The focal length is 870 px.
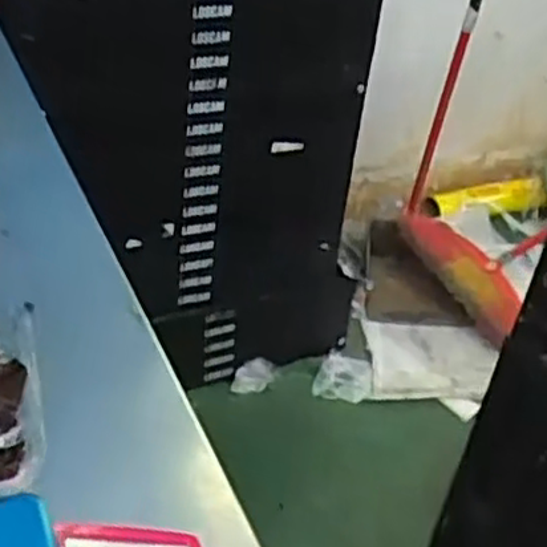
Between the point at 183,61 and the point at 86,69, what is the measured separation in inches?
6.11

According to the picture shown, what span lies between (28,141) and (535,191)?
1.748m

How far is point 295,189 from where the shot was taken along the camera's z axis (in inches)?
60.92

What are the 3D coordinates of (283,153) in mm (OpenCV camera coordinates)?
(17, -206, 1478)

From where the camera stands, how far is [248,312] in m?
1.676

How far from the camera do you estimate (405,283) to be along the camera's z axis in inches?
78.08

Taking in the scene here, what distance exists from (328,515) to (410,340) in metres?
0.543

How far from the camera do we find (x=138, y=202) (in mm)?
1458

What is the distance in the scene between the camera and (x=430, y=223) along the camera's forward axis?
6.709ft

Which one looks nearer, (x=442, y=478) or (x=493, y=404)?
(x=493, y=404)

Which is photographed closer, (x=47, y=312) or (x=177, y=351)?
(x=47, y=312)

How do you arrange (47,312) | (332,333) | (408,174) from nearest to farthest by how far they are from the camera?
(47,312), (332,333), (408,174)

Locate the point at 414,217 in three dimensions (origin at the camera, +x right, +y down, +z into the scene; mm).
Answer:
(335, -135, 2067)

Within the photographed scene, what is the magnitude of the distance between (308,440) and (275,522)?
0.263 meters

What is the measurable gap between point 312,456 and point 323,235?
1.340ft

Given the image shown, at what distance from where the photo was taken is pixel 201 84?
4.480ft

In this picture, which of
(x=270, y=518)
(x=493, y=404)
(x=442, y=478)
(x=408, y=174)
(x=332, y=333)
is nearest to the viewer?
(x=493, y=404)

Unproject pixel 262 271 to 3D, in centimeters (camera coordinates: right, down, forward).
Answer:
(-2.1, -0.4, 163.6)

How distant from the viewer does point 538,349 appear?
809mm

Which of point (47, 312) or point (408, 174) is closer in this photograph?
point (47, 312)

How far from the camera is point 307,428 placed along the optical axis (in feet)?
5.483

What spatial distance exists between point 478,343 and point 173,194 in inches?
32.30

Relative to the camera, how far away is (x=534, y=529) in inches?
33.18
